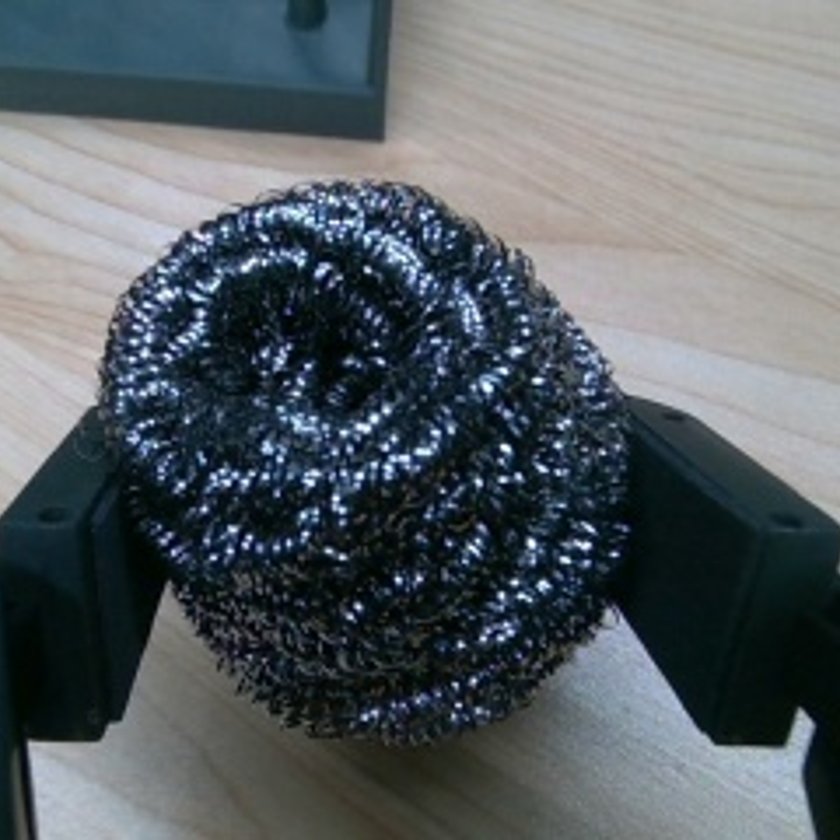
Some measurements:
Question: What's the minimum gripper opening that fits around the round steel wool scourer at (369, 306)? Report lengths in centimetres. Roughly is fine.
Answer: Around 5 cm across.

Question: I'd like the distance from the camera to the round steel wool scourer at (369, 306). Report lengths in centimetres. Roughly is fine.
Answer: Roughly 8 cm from the viewpoint.

